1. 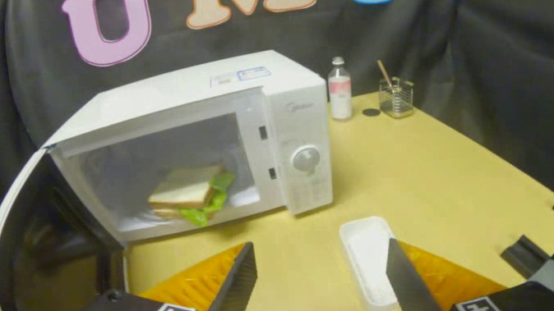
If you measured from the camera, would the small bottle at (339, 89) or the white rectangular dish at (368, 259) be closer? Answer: The white rectangular dish
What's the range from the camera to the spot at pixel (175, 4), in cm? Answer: Around 54.3 centimeters
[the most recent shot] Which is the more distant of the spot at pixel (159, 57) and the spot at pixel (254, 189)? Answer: The spot at pixel (159, 57)
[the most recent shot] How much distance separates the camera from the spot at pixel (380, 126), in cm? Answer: Around 66.3 centimeters
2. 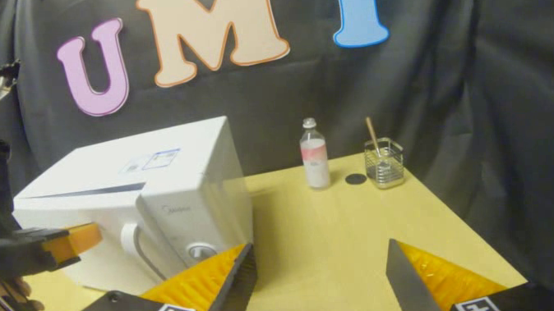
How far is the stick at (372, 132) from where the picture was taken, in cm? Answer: Around 62.7 centimeters
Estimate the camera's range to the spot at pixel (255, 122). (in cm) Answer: Around 71.3 centimeters
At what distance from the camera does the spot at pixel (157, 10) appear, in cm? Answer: Around 53.5 centimeters
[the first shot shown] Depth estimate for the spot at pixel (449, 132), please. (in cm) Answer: Around 58.2 centimeters
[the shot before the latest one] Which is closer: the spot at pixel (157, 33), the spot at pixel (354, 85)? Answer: The spot at pixel (157, 33)
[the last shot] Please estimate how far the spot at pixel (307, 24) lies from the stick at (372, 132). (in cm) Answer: Around 36.1 centimeters
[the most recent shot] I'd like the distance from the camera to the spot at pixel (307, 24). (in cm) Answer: Around 58.9 centimeters
